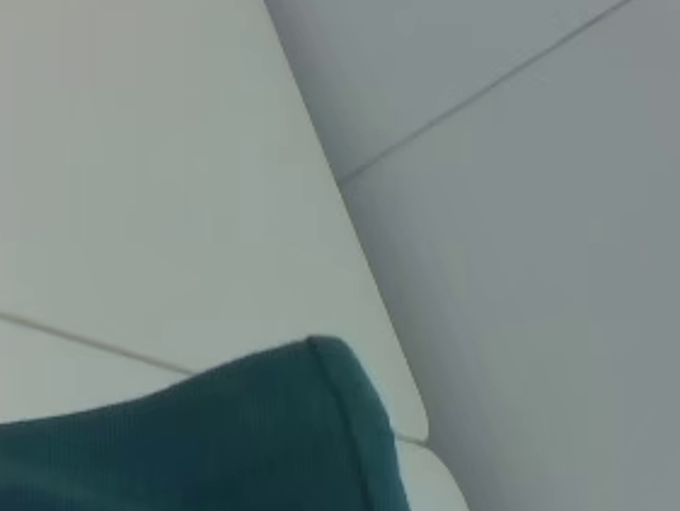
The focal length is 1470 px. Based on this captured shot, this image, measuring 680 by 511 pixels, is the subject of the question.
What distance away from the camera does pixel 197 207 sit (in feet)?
2.30

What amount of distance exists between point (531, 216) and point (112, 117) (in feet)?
0.91

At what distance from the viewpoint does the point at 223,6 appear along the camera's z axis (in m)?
0.89

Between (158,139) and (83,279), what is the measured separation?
0.15m

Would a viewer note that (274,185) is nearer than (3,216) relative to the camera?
No

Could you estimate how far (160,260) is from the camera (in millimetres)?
635

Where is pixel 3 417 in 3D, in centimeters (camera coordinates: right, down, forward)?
(-11.0, 5.3, 47.3)

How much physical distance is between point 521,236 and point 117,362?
351 mm

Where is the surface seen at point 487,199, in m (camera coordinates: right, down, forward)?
(0.085, -0.032, 0.863)

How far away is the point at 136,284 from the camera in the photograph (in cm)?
60.4

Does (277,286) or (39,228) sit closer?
(39,228)

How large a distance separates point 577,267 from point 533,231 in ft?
0.11

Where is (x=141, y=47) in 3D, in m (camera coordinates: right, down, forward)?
(-0.099, -0.104, 0.741)

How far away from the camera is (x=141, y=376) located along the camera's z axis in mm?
567

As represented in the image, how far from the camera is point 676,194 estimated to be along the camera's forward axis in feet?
2.65

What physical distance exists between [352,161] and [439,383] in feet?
0.50

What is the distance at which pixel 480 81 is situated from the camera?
88.0 cm

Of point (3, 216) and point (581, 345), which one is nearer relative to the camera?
point (3, 216)

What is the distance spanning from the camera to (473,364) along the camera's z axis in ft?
2.78

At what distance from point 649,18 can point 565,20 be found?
4.9 centimetres

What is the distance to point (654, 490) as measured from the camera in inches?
30.71
